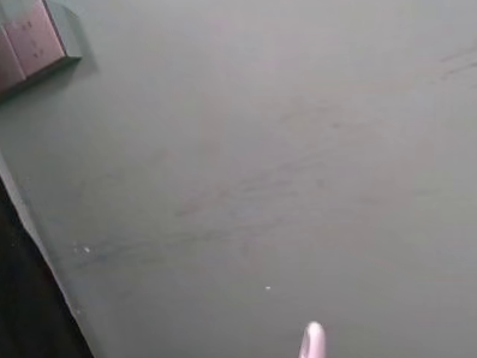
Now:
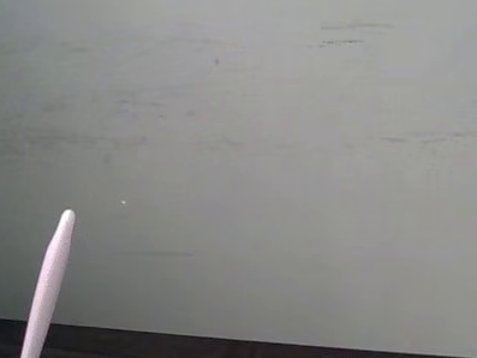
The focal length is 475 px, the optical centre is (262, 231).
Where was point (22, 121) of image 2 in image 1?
[160, 231]
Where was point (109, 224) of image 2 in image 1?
[259, 311]
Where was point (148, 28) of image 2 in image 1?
[261, 113]
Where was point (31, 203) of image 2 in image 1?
[181, 307]
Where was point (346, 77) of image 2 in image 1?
out of view
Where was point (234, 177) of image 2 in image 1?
[379, 235]
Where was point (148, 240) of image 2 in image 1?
[301, 320]
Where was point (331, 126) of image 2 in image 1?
[475, 157]
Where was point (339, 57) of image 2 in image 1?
[466, 84]
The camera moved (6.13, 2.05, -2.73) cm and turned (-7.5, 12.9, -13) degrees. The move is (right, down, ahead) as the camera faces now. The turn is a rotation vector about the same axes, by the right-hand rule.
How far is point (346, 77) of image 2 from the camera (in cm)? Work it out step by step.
In image 1: out of view, so can't triangulate
Depth ≈ 64.2 cm
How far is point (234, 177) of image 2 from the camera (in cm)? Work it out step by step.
In image 1: (379, 235)
Lens distortion: small
Without the rotation = (379, 235) rotated by (7.5, -12.9, 13) degrees = (274, 187)
Parallax in x = 274 - 234 = 40 px
Pixels from centre = 274 - 262 = 12 px
Depth = (focal length * move right - pixels from centre * move ahead) / parallax = (475 * 6.13 - 12 * (-2.73)) / 40 = (2911.75 - (-32.76)) / 40 = 2944.51 / 40 = 73.6 cm
